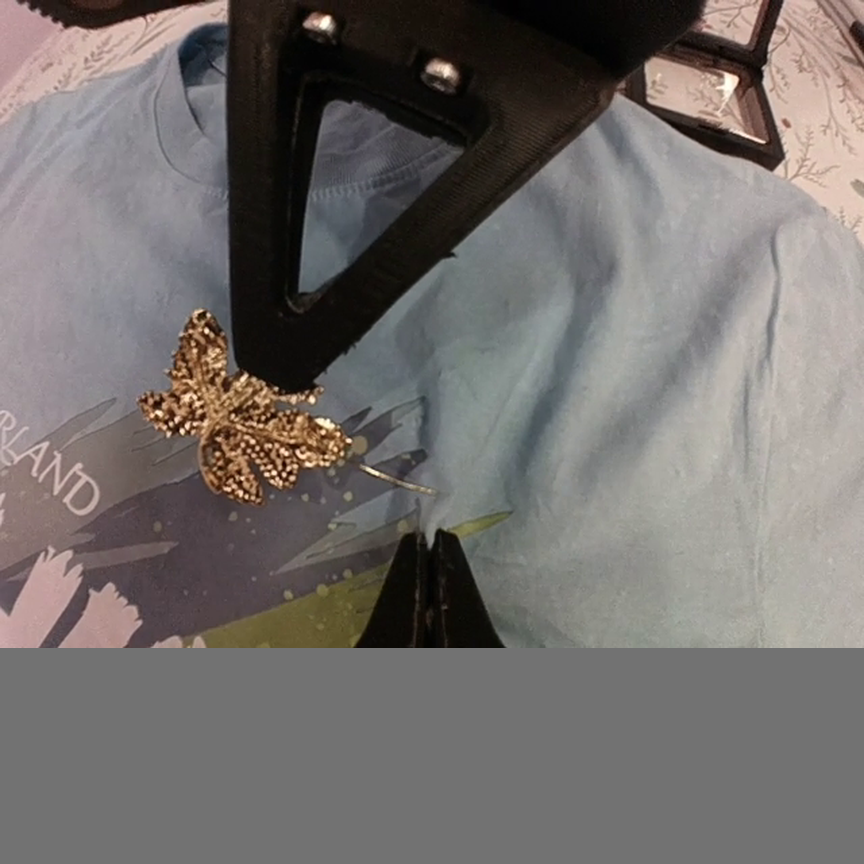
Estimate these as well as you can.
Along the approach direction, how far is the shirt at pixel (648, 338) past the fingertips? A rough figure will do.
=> 2 in
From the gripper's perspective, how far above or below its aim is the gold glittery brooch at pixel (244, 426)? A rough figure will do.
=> Up by 1 in
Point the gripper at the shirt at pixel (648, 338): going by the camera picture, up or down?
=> Up
